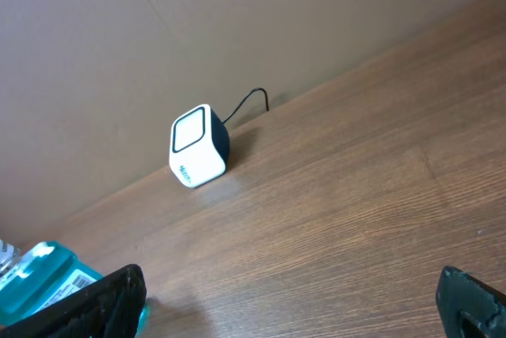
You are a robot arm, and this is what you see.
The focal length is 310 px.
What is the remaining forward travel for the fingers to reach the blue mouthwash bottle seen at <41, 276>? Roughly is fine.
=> About 0.14 metres.
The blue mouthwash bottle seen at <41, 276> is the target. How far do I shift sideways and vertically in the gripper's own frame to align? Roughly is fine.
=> Left by 0.24 metres and down by 0.14 metres.
